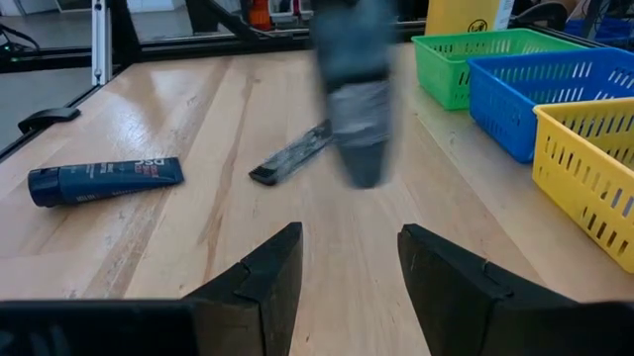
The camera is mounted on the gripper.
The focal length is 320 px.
(1) Please report the distance between the lens and the flat grey sachet at pixel (x=292, y=153).
Solution: Maybe 29.3 centimetres.
(2) dist point (x=325, y=229) to the flat grey sachet at pixel (x=292, y=153)?
Solution: They're about 10.0 centimetres apart.
(3) Depth reading at point (x=67, y=180)?
Solution: Estimated at 23.5 centimetres.
(4) distance from camera to point (x=105, y=229)?
Solution: About 22.4 centimetres.
(5) Distance of point (x=325, y=229) from camera < 49 centimetres? True or false?
Solution: true
(6) What's the z-distance of point (x=558, y=193) from the camera?
Solution: Estimated at 21.7 centimetres.
(7) At what distance from the camera does point (x=50, y=231) appear?
Solution: Approximately 22.6 centimetres.
(8) Could you check which is nearer to the camera, point (x=465, y=340) or point (x=18, y=34)?
Solution: That's point (x=465, y=340).
